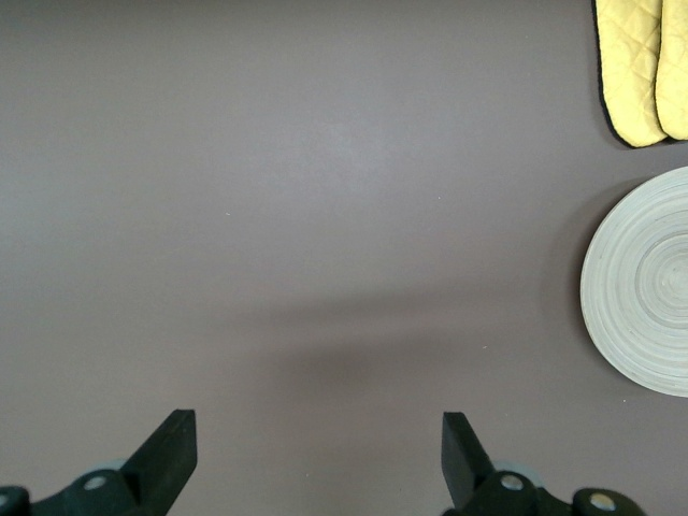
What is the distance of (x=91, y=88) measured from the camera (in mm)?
536

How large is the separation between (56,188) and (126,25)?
232 mm

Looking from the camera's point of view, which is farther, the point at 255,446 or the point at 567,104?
the point at 255,446

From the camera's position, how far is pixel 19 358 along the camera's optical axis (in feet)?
1.908

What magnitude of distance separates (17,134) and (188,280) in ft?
0.959

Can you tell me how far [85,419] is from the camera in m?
0.590

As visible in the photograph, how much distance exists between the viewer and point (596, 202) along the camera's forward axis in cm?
54.2

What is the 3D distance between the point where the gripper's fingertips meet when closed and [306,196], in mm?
412

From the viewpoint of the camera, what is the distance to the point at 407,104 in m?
0.531

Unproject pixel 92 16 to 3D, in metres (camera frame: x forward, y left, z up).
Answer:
(0.525, 0.324, 0.313)

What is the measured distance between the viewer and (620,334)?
21.34 inches

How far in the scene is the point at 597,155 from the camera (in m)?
0.534

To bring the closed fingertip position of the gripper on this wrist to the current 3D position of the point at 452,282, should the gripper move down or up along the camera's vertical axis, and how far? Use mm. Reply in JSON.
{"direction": "up", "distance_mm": 36}

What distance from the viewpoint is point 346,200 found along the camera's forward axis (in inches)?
21.47

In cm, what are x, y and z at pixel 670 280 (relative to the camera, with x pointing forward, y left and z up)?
(53.8, -42.1, -2.3)

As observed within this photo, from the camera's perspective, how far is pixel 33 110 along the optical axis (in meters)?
0.540

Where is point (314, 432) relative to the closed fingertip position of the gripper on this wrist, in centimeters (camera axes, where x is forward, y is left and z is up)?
(42.0, 3.6, -17.7)

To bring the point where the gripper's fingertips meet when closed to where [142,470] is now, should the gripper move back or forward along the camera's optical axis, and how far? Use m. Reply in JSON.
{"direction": "back", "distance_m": 0.050}

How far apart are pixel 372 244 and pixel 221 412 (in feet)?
1.038

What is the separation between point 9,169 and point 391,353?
22.37 inches

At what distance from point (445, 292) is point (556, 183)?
20.2cm

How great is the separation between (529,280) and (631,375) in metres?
0.185

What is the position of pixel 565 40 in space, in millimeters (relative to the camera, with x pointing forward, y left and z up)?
(518, -274, 279)

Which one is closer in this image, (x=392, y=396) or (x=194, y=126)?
(x=194, y=126)
